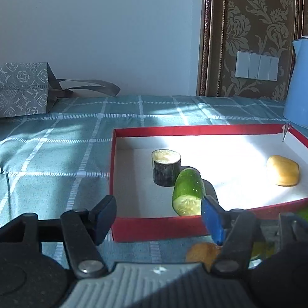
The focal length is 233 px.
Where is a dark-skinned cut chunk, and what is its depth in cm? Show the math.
Pixel: (166, 171)
Edges: (166, 149), (166, 187)
Span in pixels = 187 - 149 = 38 px
Actual span: about 4.6 cm
Depth = focal length * actual span / span in pixels = 233 * 4.6 / 38 = 28.2 cm
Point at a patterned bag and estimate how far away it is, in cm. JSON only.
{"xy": [8, 89], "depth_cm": 44.5}
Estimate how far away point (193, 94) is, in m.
0.749
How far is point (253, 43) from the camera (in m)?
0.691
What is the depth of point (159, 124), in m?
0.460
